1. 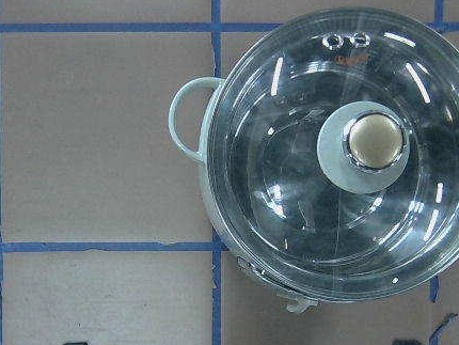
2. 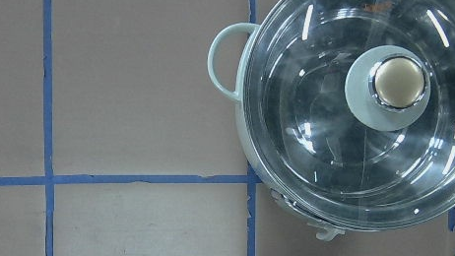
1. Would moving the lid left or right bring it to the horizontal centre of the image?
left
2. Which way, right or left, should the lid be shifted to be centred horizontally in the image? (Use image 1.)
left
